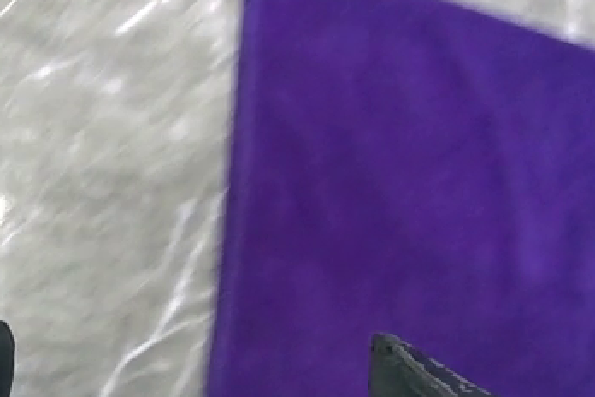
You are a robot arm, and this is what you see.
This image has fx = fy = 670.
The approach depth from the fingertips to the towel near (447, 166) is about 19cm.
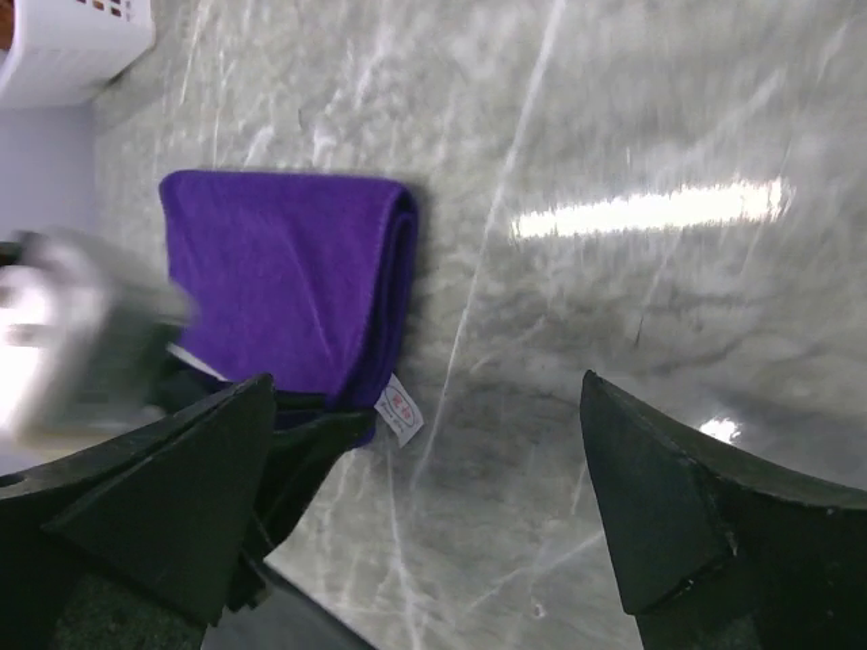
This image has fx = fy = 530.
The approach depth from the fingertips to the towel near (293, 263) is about 14cm.
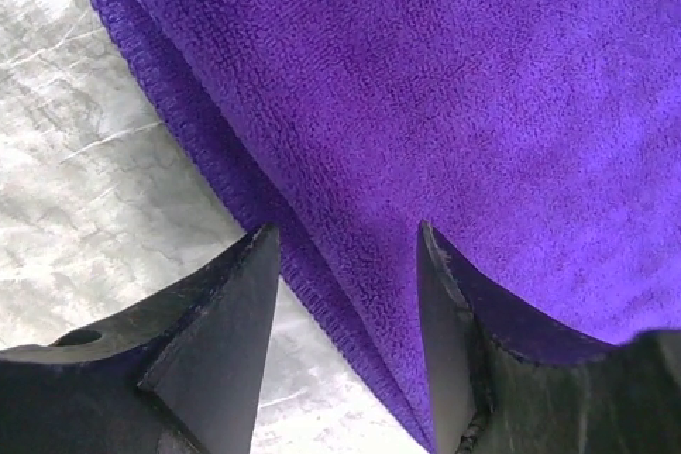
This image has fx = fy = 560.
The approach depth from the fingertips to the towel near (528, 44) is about 5cm.
